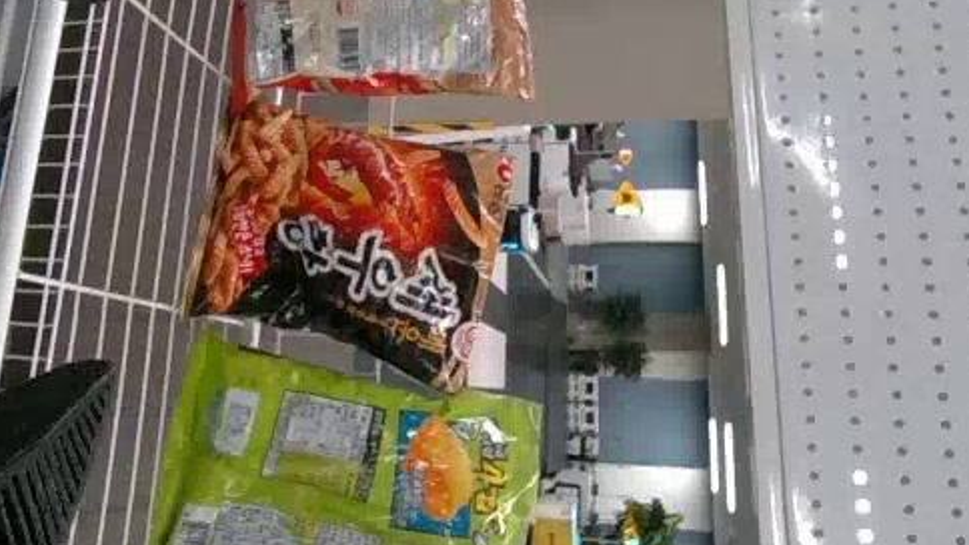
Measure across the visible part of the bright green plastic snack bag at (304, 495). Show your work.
Real span ≈ 22.1 cm
Edges: (163, 473), (525, 531)
Span in the image = √((525 - 163)² + (531 - 473)²) = 367 px
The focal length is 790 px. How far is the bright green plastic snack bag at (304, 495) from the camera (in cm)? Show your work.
Depth = focal length · real span / span in the image = 790 · 22.1 / 367 = 47.6 cm
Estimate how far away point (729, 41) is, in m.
0.549
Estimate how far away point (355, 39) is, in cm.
55.2
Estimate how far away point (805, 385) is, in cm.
48.1
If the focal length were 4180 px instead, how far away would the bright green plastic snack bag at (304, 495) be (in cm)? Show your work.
Depth = focal length · real span / span in the image = 4180 · 22.1 / 367 = 251.7 cm
